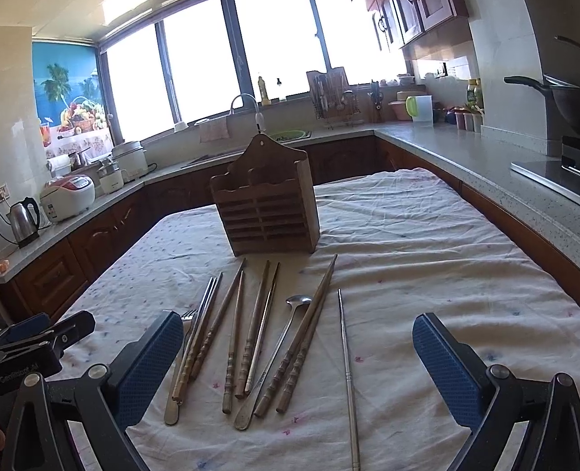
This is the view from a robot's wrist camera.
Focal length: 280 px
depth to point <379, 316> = 0.266 metres
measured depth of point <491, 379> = 0.055 metres
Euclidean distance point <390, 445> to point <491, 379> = 0.135 metres
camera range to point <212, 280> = 0.403 metres
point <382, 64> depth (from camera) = 1.698 metres
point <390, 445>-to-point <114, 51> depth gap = 1.645 metres
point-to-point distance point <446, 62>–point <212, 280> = 1.702 metres
